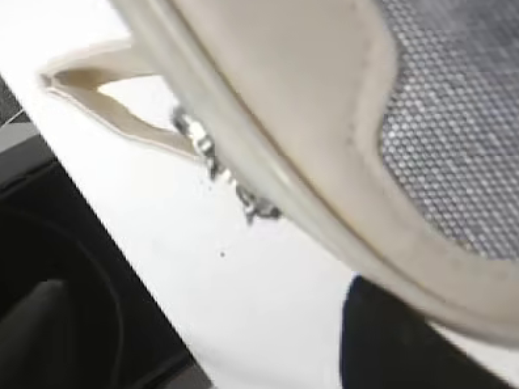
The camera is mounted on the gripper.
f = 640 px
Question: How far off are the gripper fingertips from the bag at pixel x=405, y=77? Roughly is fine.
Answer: 57 mm

